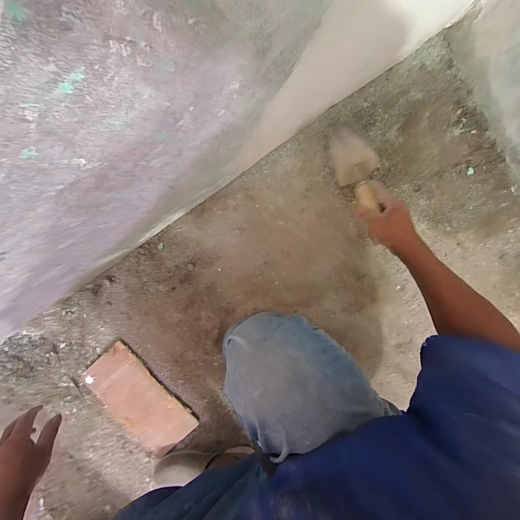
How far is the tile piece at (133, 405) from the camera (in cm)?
60.7
